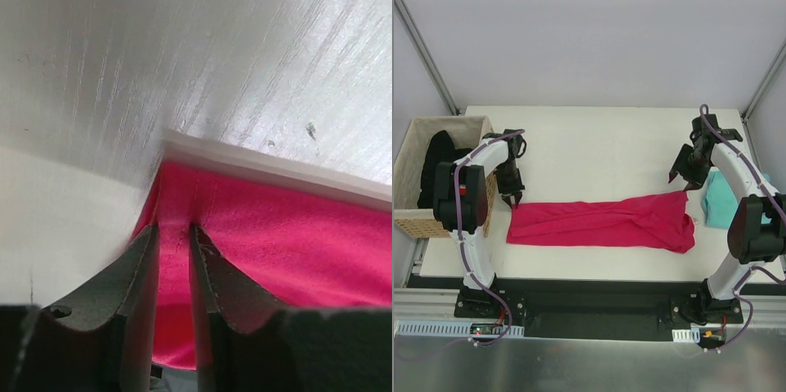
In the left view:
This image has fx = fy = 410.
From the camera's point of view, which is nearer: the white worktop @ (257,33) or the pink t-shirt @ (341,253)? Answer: white worktop
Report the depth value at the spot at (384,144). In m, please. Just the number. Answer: 0.128
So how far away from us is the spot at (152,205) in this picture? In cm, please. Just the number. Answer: 16.2
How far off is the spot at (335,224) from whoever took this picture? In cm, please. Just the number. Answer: 15.4
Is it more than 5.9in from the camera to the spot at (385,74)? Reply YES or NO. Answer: NO.
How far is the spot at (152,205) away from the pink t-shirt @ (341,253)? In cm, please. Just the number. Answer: 7.7
